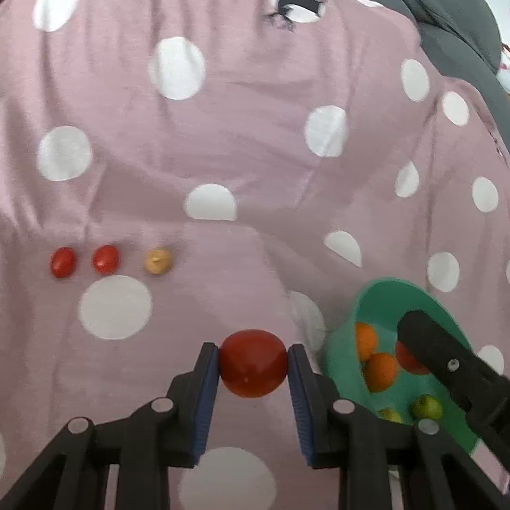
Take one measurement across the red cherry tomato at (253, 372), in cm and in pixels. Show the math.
Physical span: about 2.9 cm
Endpoints: (253, 329), (253, 397)
Apparent span = 397 - 329 = 68 px
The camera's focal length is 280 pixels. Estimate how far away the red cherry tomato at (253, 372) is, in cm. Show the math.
Depth = focal length * physical span / apparent span = 280 * 2.9 / 68 = 11.9 cm
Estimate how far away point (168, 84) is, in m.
0.240
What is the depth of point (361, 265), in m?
0.419
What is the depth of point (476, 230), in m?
0.402
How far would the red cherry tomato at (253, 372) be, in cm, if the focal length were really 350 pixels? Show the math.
Depth = focal length * physical span / apparent span = 350 * 2.9 / 68 = 14.9 cm
